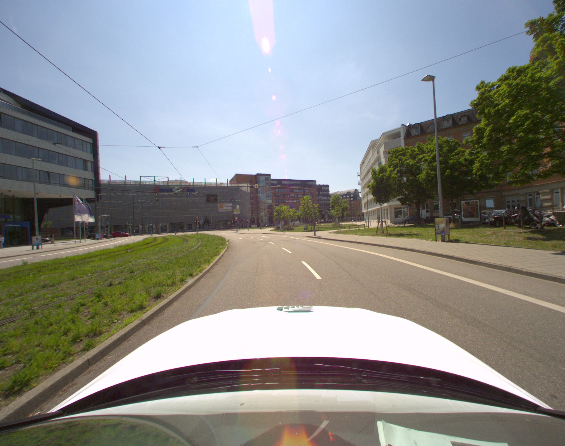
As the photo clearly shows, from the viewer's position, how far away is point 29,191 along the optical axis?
36.6m

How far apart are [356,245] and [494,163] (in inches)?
391

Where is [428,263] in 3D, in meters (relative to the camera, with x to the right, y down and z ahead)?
(5.06, 1.37, 7.55)

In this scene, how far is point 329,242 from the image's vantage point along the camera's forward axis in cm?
1830

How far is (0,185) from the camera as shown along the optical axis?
1324 inches

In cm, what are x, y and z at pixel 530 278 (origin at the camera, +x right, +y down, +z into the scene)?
(613, 134, 528)

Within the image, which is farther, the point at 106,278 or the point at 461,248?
the point at 461,248

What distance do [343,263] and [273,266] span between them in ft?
8.63

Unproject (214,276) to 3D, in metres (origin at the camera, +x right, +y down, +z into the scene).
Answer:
(-2.05, 1.63, 6.97)

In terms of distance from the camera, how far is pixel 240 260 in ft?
33.4

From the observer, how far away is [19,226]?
3783 cm

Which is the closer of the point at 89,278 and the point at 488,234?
the point at 89,278

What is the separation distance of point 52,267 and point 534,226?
2555 centimetres

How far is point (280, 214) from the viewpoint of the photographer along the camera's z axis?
5202 centimetres

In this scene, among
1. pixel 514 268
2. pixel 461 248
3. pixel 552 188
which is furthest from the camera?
pixel 552 188

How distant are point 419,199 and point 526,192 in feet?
50.9

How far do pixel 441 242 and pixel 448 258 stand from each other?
13.2 feet

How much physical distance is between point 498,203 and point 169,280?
153 ft

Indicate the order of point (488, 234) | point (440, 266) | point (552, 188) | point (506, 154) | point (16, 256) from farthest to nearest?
1. point (552, 188)
2. point (16, 256)
3. point (488, 234)
4. point (506, 154)
5. point (440, 266)

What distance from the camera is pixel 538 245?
8188mm

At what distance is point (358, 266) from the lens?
24.8 feet

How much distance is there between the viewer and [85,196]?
44950mm

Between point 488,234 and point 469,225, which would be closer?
point 488,234
